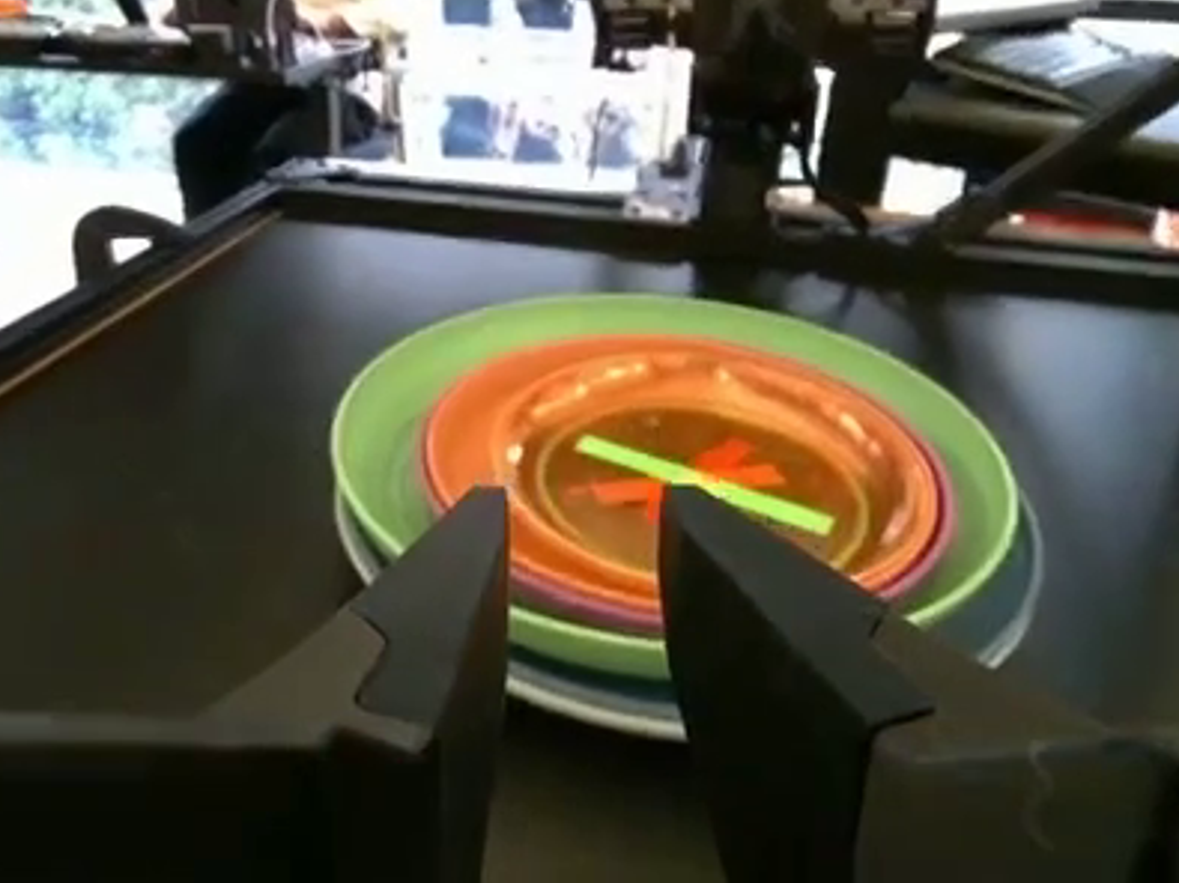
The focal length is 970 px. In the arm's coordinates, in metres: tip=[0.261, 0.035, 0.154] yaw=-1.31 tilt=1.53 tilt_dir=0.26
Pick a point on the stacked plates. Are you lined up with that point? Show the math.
Stacked plates: at (586, 613)
Spot straight below the gripper: below the picture
Error right in the picture ~ 0.023 m
Error up in the picture ~ 0.135 m
Picture right, in the arm's axes = (cos(yaw), sin(yaw)) = (cos(-1.31), sin(-1.31)) = (0.258, -0.966)
Picture up, in the arm's axes = (-sin(yaw), cos(yaw)) = (0.966, 0.258)
Move = error right * picture right + error up * picture up = 0.023 * (0.258, -0.966) + 0.135 * (0.966, 0.258) = (0.136, 0.013) m
New position = tip + move = (0.261, 0.035) + (0.136, 0.013) = (0.397, 0.048) m
Distance to move = sqrt(0.136**2 + 0.013**2) = 0.137 m
Lined up (within 0.02 m)? 0.137 >= 0.02, so no
